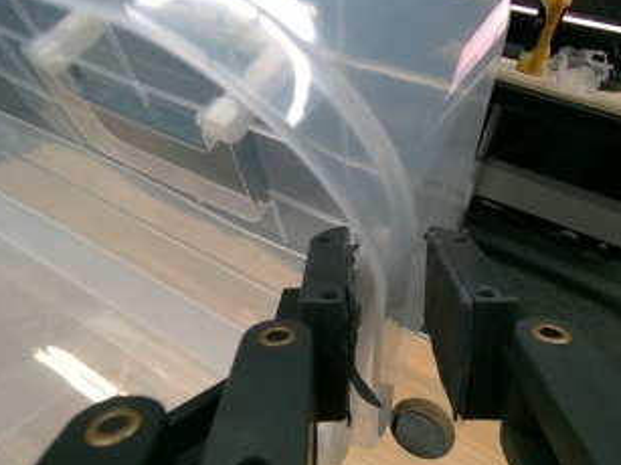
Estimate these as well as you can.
I need to know: is point column 601, row 19 over 150 cm from the camera?
No
What is the depth value of point column 611, row 312?
142.0 cm
Which is the more faraway one, point column 409, row 395 or point column 286, row 429?
Point column 409, row 395
What is the depth value of point column 302, row 342?
7.0 cm
